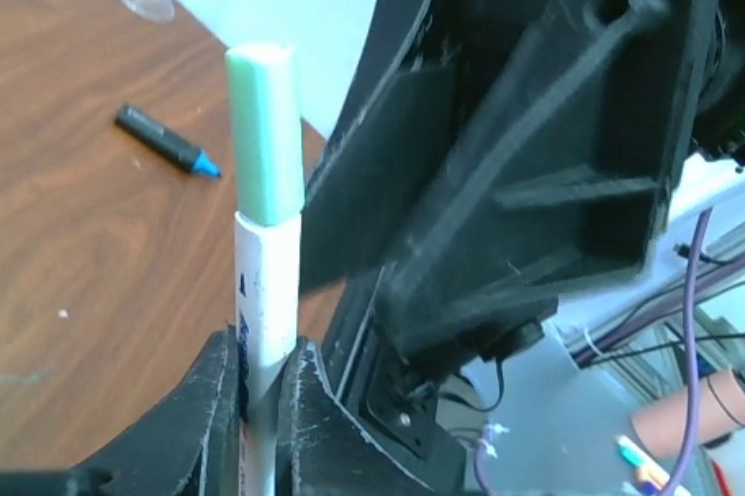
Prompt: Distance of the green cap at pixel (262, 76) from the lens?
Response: 10.3 cm or so.

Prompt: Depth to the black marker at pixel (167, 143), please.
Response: I'd say 52.1 cm.

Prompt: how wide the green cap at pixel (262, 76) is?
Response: That'd be about 1.2 cm.

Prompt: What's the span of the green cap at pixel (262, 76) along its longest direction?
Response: I'd say 3.1 cm.

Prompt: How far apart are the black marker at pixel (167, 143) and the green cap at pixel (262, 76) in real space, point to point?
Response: My estimate is 43.3 cm.

